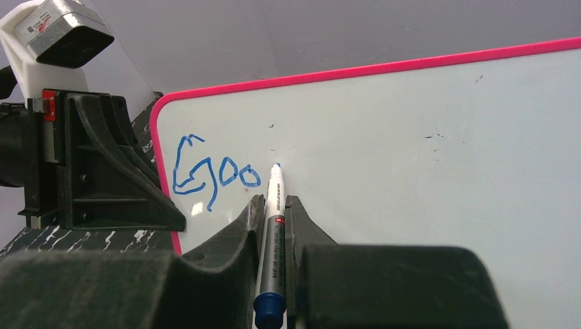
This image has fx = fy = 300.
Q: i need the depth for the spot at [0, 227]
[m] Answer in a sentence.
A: The distance between the camera and the spot at [0, 227] comes out to 0.540 metres.
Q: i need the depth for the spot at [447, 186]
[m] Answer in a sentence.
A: The distance between the camera and the spot at [447, 186] comes out to 0.183 metres.
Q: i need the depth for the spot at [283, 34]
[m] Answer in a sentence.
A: The distance between the camera and the spot at [283, 34] comes out to 0.554 metres.
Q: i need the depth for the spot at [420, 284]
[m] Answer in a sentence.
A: The distance between the camera and the spot at [420, 284] comes out to 0.032 metres.
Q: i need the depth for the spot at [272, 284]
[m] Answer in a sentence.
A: The distance between the camera and the spot at [272, 284] comes out to 0.091 metres.
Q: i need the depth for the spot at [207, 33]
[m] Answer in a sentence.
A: The distance between the camera and the spot at [207, 33] comes out to 0.616 metres.
